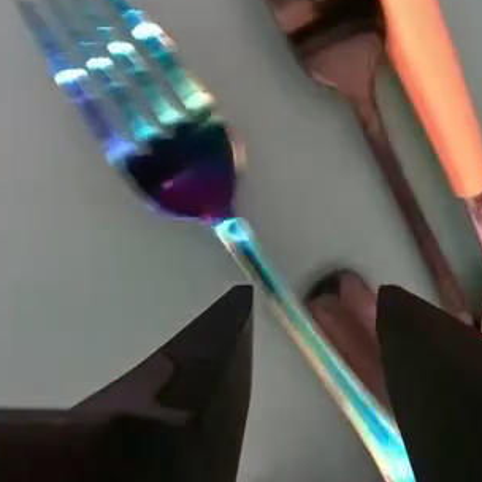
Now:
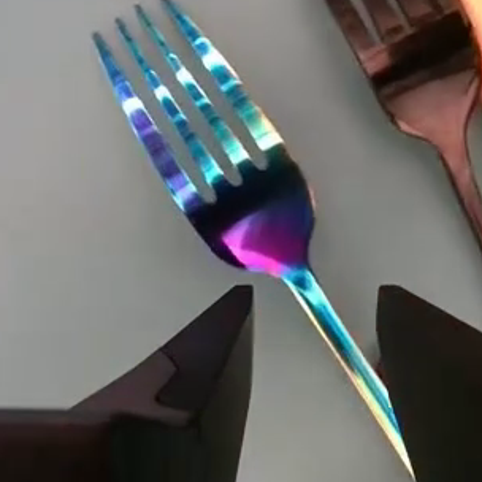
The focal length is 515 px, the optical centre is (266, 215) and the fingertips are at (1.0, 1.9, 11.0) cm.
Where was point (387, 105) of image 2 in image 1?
[303, 60]
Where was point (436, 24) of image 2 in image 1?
out of view
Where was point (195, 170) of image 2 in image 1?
[128, 131]
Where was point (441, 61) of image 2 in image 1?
[350, 21]
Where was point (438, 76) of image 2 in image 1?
[348, 35]
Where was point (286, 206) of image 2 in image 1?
[214, 161]
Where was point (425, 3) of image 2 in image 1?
out of view
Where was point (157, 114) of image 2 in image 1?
[90, 83]
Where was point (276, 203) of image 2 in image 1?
[205, 157]
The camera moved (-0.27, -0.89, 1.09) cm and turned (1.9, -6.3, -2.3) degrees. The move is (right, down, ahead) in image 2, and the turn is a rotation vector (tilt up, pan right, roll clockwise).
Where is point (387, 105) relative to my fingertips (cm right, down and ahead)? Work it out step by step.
Match in image 1: (303, 60)
Lens distortion: small
With the camera's turn undone = (303, 60) rotated by (-1.9, 6.3, 2.3) degrees = (366, 79)
Shift in y = 79 - 105 = -26 px
Pixels from centre = 79 - 215 = -136 px
Depth = (focal length * move down - pixels from centre * move ahead) / shift = (515 * (-0.89) - (-136) * 1.09) / (-26) = (-458.35 - (-148.24)) / (-26) = -310.11 / (-26) = 11.9 cm
Right of the camera = (x - centre x) * depth / focal length = (387 - 266) * 11.9 / 515 = 2.8 cm
Down from the camera = (y - centre y) * depth / focal length = (105 - 215) * 11.9 / 515 = -2.5 cm
From the fingertips = (right, down, depth) - fingertips = (2.8, -2.5, 11.9) - (1.0, 1.9, 11.0) = (1.8, -4.4, 0.9) cm
Between the fingers? no
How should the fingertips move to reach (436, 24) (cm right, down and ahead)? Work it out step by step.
Match in image 1: out of view, so can't triangulate
Estimated depth: about 10.9 cm
Right of the camera = (x - centre x) * depth / focal length = (436 - 266) * 10.9 / 515 = 3.6 cm
Down from the camera = (y - centre y) * depth / focal length = (24 - 215) * 10.9 / 515 = -4.0 cm
From the fingertips = (right, down, depth) - fingertips = (3.6, -4.0, 10.9) - (1.0, 1.9, 11.0) = (2.6, -5.9, -0.1) cm
Between the fingers? no
